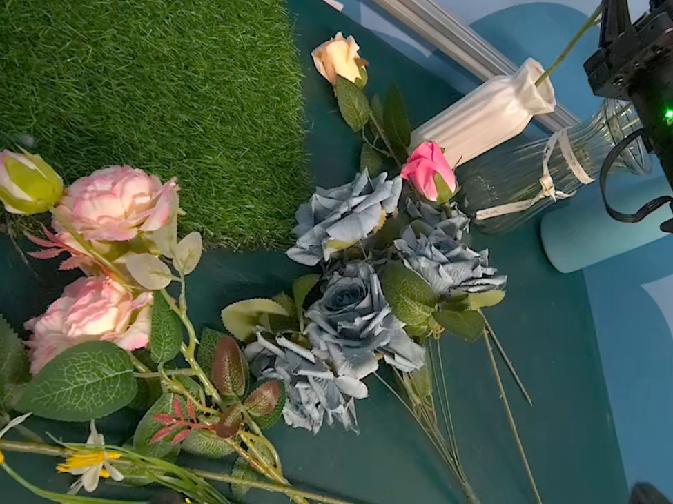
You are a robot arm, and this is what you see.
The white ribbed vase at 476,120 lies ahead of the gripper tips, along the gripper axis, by 39 cm.
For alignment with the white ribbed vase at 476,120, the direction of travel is right.
